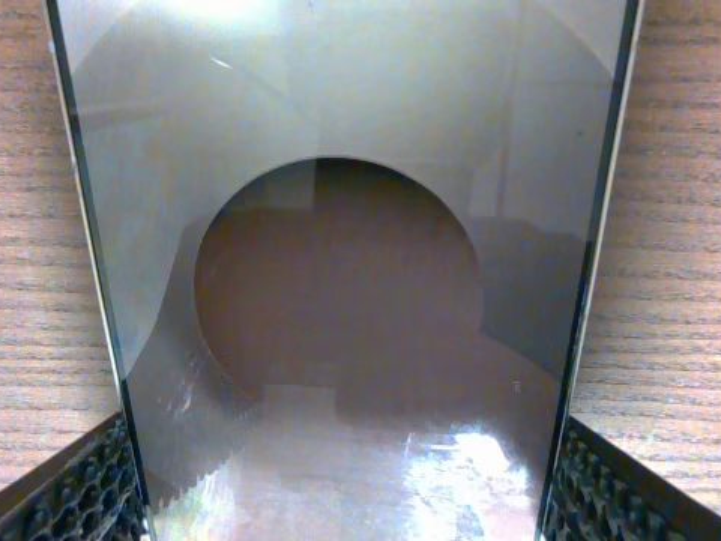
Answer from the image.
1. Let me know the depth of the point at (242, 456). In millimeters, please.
92
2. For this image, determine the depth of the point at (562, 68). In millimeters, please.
71
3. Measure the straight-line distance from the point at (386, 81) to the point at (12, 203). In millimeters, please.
65
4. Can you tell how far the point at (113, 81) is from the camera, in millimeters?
71
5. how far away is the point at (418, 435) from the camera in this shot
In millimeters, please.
90
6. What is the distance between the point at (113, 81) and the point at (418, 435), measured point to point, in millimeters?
77
